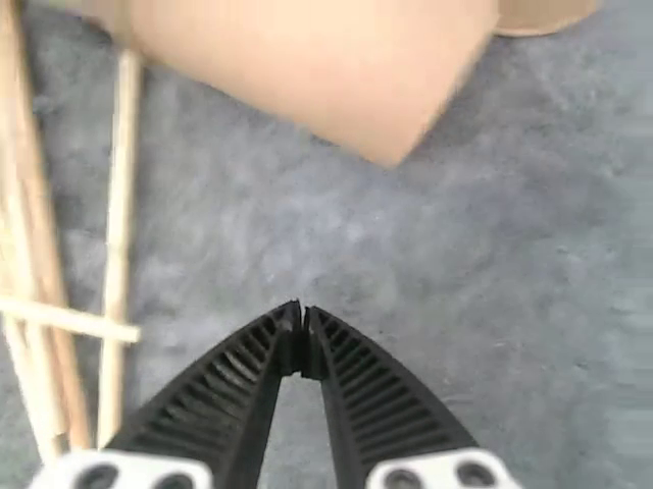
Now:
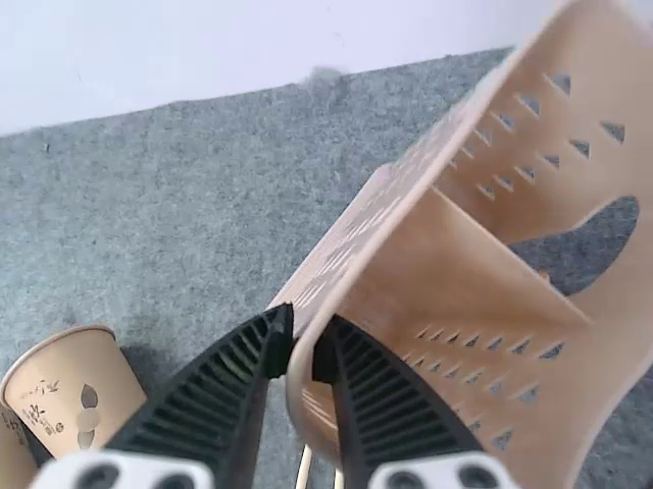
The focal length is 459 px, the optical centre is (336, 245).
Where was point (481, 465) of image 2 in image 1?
on the gripper
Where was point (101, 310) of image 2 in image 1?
out of view
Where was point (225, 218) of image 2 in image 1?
out of view
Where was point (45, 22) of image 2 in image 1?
out of view
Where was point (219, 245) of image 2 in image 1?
out of view
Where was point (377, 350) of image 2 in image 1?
on the gripper
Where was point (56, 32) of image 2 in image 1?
out of view
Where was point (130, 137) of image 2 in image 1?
out of view
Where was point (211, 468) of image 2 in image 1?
on the gripper
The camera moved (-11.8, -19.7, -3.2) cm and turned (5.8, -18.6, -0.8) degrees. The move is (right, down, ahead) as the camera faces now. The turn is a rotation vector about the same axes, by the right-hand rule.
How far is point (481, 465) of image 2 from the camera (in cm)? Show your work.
Match in image 1: it moves with the camera, so can't triangulate
Depth ≈ 7.7 cm
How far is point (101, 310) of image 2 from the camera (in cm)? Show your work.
Match in image 1: out of view, so can't triangulate
Depth ≈ 36.5 cm
